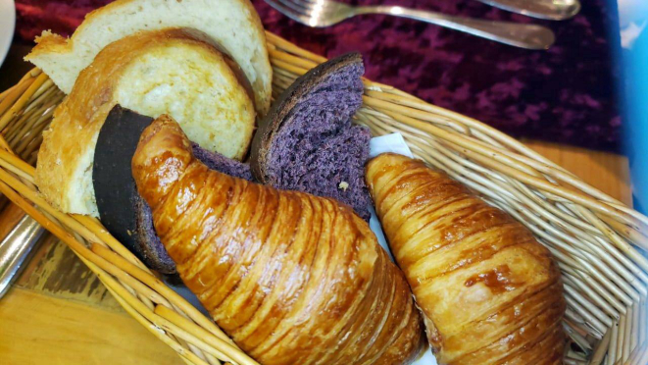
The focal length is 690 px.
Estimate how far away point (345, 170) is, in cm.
32.1
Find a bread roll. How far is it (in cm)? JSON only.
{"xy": [145, 92], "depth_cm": 30.4}
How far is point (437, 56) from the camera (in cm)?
42.9
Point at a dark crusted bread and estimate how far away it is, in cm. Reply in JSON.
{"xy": [124, 187], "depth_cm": 27.7}
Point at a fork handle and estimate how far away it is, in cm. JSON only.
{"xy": [475, 26], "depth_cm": 43.2}
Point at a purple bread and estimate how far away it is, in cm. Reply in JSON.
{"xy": [317, 135], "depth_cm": 31.8}
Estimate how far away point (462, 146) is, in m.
0.31
